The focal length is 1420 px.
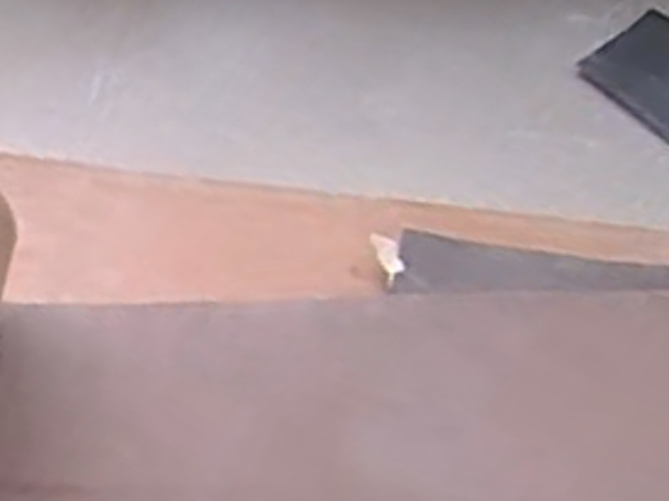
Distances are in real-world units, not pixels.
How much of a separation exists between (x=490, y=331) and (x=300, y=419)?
0.089 metres

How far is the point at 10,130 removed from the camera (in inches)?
28.73

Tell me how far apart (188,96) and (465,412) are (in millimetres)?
242

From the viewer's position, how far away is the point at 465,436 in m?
0.578

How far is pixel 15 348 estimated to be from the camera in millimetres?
632

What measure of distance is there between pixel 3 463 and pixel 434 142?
0.263 m

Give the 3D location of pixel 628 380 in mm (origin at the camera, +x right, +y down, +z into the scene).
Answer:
(120, 53, 586)

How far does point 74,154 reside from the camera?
0.711 m

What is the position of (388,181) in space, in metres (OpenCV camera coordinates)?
(0.026, -0.034, 0.693)

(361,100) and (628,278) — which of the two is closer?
(628,278)

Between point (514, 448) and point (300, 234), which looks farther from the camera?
point (300, 234)

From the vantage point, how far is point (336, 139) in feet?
2.338

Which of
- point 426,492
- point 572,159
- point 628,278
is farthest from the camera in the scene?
point 572,159

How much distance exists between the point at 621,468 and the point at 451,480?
0.067m

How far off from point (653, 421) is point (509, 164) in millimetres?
172

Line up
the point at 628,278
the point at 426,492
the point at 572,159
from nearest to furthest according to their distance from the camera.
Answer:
the point at 426,492, the point at 628,278, the point at 572,159

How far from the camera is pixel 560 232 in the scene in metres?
0.665

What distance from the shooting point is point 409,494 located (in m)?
0.569

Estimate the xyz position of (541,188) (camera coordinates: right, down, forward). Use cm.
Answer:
(9.9, -3.0, 68.9)

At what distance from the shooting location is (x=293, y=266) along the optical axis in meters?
0.655

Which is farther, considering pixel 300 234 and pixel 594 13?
pixel 594 13

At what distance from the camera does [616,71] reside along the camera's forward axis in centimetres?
73.5

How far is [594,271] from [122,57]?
275 mm
